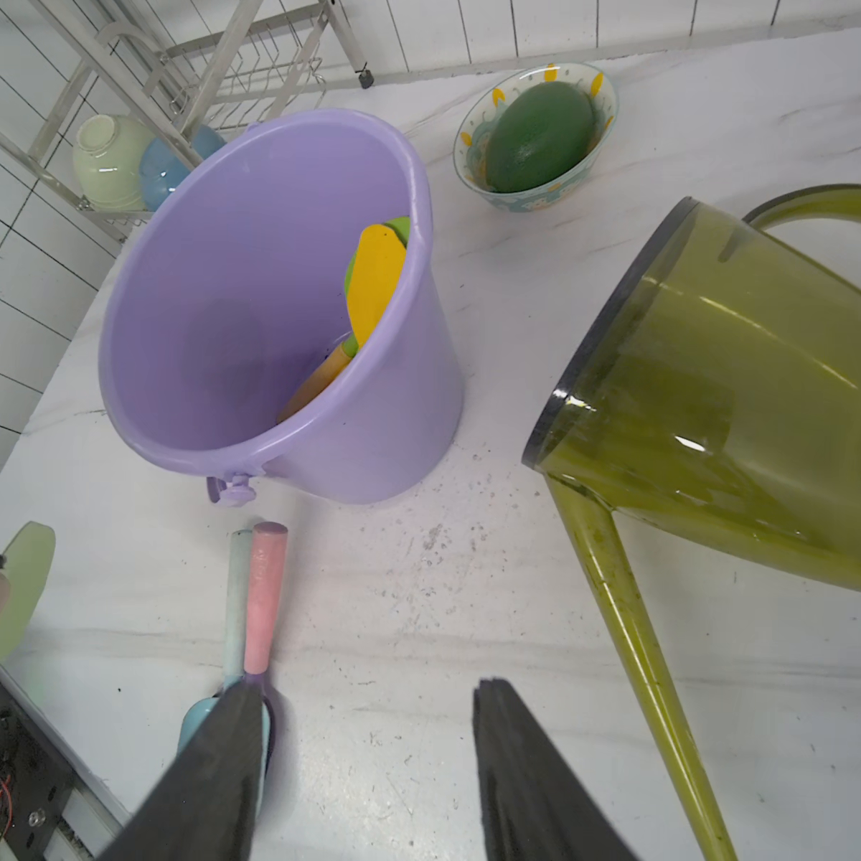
To place the can @ x=758, y=417 at the horizontal centre of the image, should we move it left or right?
Left
Look at the can @ x=758, y=417. Is the purple shovel @ x=267, y=597 closer to the camera than that, or farther?
Farther
Does going left move the gripper toward the purple shovel @ x=267, y=597?
Yes
in the frame, does the bucket @ x=371, y=453 sit left or right of the can @ x=758, y=417?
Left
Would the fingertips go beyond being level with the bucket @ x=371, y=453 if the gripper moved 0.072 m the way it points?
No
Using the bucket @ x=371, y=453 as the origin, is the purple shovel @ x=267, y=597 up or down along the image's vertical axis?
Down
